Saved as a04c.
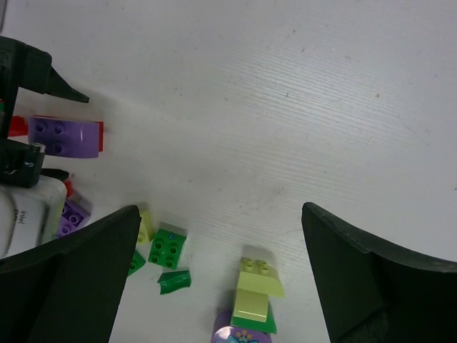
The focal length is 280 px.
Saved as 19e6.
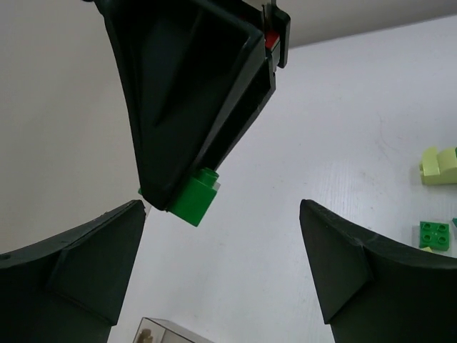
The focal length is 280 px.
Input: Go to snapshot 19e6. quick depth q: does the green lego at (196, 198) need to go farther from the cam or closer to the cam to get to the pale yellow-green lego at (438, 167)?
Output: Farther.
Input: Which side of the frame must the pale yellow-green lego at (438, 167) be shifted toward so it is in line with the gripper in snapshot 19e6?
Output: Left.
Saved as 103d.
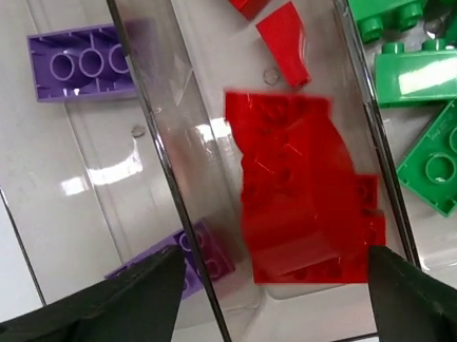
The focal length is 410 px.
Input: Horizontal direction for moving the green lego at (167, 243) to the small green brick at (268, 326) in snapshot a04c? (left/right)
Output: Right.
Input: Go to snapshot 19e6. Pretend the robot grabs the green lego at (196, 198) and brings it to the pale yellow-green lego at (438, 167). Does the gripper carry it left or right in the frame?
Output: Right.
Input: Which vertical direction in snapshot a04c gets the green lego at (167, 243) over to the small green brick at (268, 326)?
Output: Down.
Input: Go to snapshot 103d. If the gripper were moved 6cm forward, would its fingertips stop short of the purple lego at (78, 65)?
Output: Yes.
